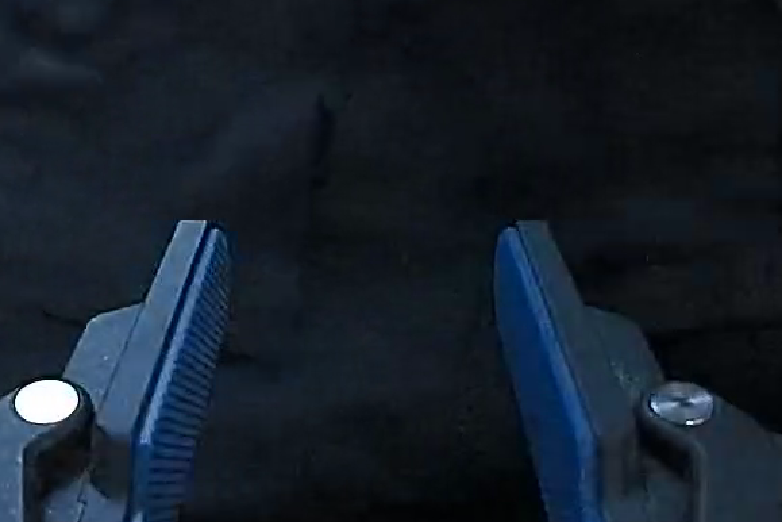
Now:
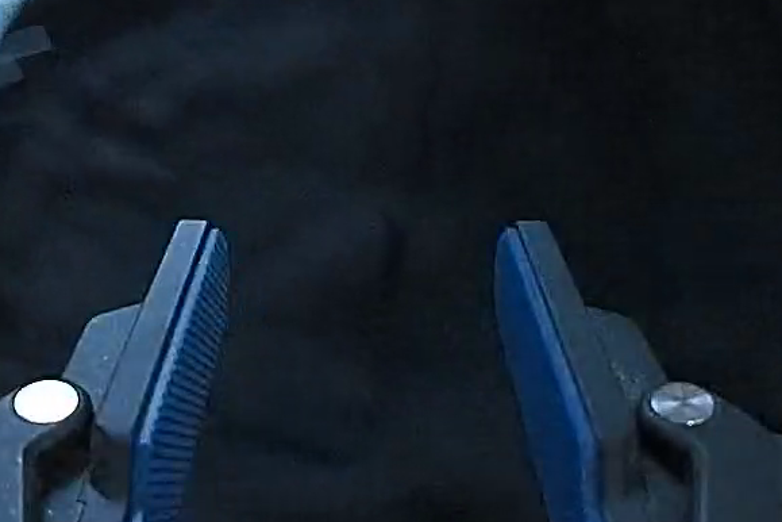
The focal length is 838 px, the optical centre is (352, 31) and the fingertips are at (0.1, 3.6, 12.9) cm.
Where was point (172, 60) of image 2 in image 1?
out of view
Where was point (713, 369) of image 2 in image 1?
[677, 251]
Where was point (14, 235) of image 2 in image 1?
out of view
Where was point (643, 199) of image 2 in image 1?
[589, 64]
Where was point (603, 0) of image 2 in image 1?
out of view
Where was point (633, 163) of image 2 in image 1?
[576, 25]
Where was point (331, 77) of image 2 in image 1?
out of view
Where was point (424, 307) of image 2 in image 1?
[357, 193]
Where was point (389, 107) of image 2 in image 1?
out of view
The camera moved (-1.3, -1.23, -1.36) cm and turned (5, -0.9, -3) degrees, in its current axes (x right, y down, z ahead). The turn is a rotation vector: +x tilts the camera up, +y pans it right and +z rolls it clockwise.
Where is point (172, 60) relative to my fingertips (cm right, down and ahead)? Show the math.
Same point in image 1: out of view, so can't triangulate
Depth by eye ≈ 25.0 cm
Right of the camera = (x − centre x) × depth / focal length = (172 − 352) × 25.0 / 838 = -5.4 cm
Down from the camera = (y − centre y) × depth / focal length = (60 − 31) × 25.0 / 838 = 0.9 cm
Offset = (right, down, depth) − fingertips = (-5.4, 0.9, 25.0) − (0.1, 3.6, 12.9) = (-5.5, -2.7, 12.1) cm
Would closing now pinch that exact spot? no
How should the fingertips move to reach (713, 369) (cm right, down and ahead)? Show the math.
Same point in image 1: (677, 251)
Lens distortion: too large to triangulate
Depth by eye ≈ 12.6 cm
Right of the camera ≈ 6.2 cm
Down from the camera ≈ 5.8 cm
Offset = (right, down, depth) − fingertips = (6.2, 5.8, 12.6) − (0.1, 3.6, 12.9) = (6.1, 2.2, -0.3) cm
Would closing now pinch that exact spot? no
